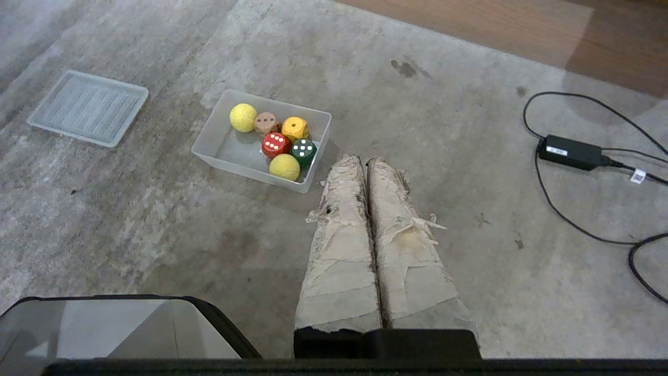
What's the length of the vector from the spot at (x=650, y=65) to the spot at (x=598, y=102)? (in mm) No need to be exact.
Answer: 187
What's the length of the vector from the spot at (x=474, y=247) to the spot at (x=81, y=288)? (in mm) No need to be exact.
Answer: 814
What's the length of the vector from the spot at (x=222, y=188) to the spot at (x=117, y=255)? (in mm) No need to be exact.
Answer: 258
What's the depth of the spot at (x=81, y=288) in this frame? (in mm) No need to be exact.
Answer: 694
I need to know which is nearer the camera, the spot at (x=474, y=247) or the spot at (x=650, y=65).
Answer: spot at (x=474, y=247)
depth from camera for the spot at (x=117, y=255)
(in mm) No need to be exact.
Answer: 716
